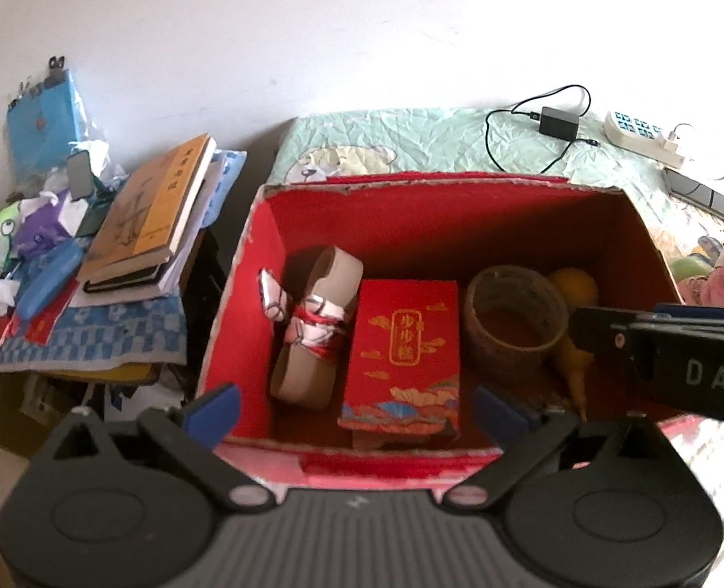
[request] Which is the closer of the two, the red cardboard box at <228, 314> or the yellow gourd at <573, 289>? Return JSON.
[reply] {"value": "red cardboard box"}
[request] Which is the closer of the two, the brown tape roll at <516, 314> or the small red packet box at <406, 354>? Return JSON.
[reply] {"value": "small red packet box"}
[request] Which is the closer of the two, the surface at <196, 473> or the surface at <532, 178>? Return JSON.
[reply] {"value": "surface at <196, 473>"}
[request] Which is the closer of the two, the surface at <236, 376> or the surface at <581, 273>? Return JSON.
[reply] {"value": "surface at <236, 376>"}
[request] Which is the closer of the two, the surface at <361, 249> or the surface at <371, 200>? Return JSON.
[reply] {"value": "surface at <371, 200>"}
